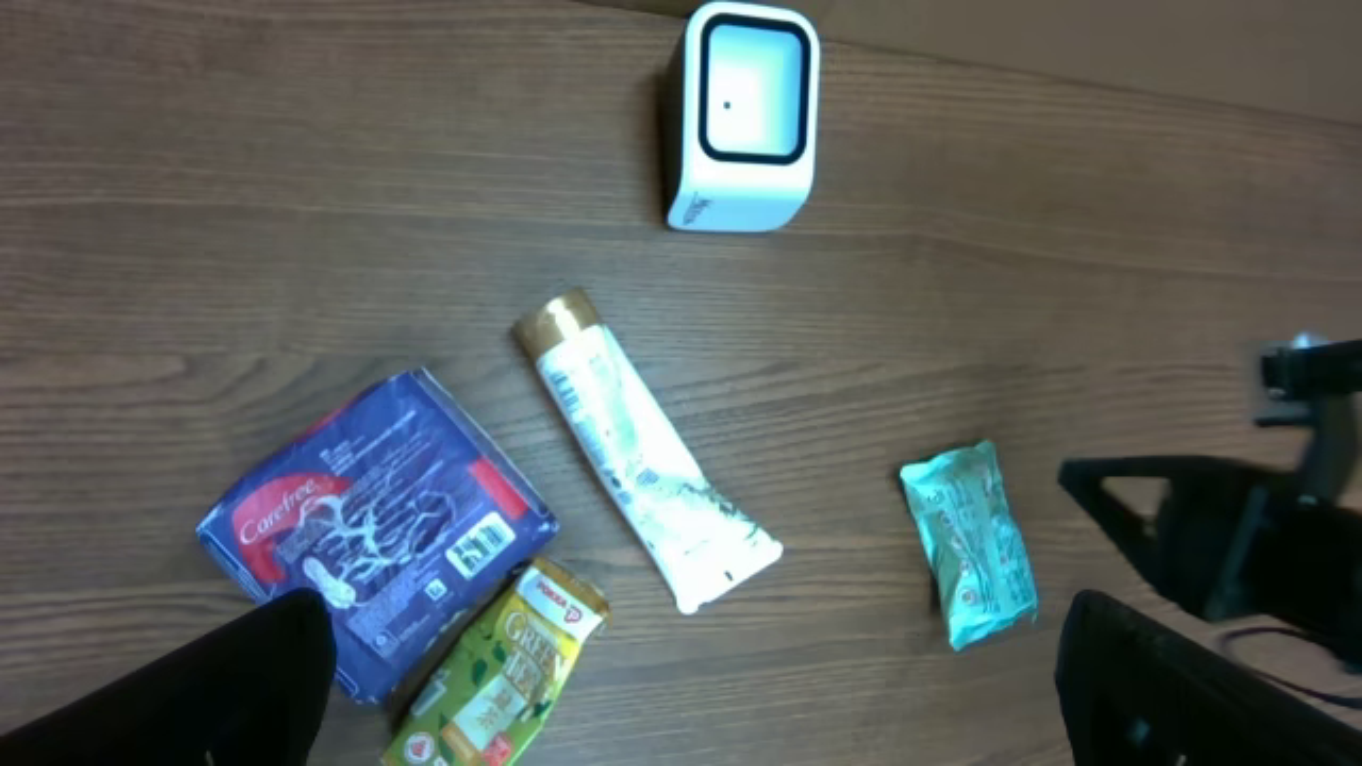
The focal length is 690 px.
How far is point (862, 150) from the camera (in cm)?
53.4
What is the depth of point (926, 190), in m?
0.547
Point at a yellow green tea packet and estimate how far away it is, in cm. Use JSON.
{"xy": [490, 694], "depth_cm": 36.3}
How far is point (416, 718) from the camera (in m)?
0.361
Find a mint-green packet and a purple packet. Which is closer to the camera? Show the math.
Mint-green packet: at (952, 486), depth ~ 49.2 cm
Purple packet: at (390, 518), depth ~ 34.8 cm
Depths: 34.8 < 49.2
Answer: purple packet
